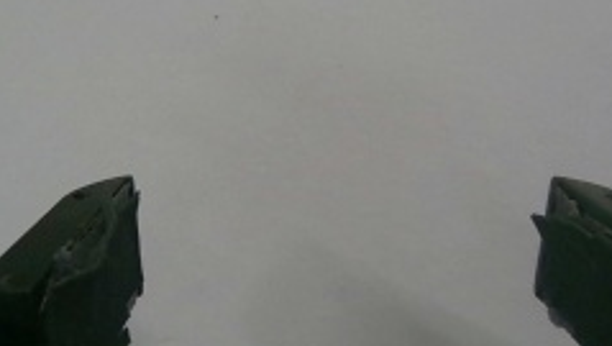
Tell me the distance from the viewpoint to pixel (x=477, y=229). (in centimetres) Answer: 14.5 cm
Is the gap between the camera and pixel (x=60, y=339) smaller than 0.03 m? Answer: No
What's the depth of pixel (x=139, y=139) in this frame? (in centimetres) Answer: 15.9 cm
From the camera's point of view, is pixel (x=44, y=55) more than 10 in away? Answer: No
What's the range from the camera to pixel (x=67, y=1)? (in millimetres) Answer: 190 mm
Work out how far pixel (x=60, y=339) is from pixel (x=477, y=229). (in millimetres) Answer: 108 mm
